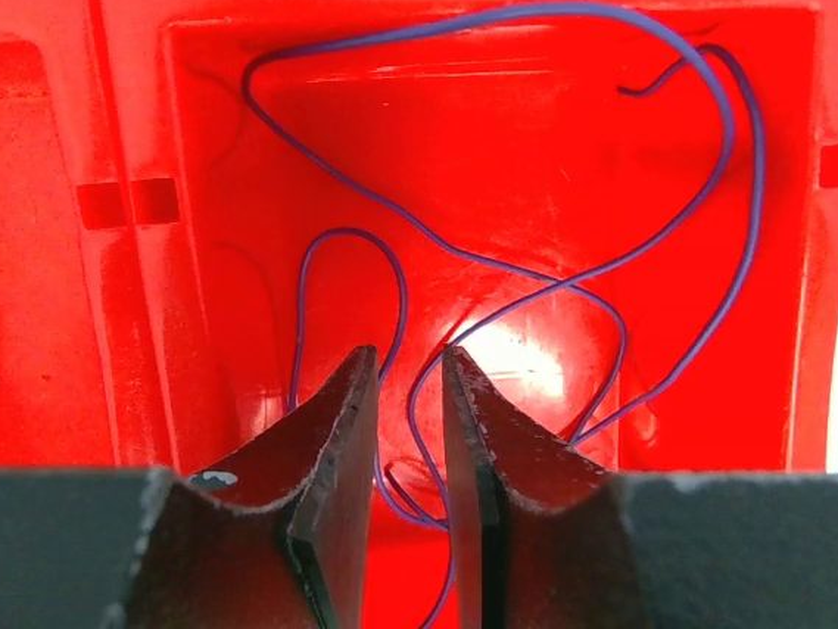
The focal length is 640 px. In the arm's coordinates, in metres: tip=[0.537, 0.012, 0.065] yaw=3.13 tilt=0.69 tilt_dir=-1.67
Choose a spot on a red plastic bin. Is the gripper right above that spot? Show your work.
Red plastic bin: at (46, 267)
Spot straight below the gripper: (407, 320)
Offset right in the image ≈ -0.103 m
Offset up in the image ≈ 0.015 m
Image right, in the arm's axes = (cos(yaw), sin(yaw)) = (cos(3.13), sin(3.13)) = (-1.000, 0.012)
Image up, in the arm's axes = (-sin(yaw), cos(yaw)) = (-0.012, -1.000)
Move = offset right · image right + offset up · image up = -0.103 · (-1.000, 0.012) + 0.015 · (-0.012, -1.000) = (0.103, -0.016) m
Goal = tip + move = (0.537, 0.012) + (0.103, -0.016) = (0.640, -0.004) m
Length of the move = √(0.103² + (-0.016)²) = 0.104 m
Lined up (within 0.02 m)? 0.104 ≥ 0.02, so no
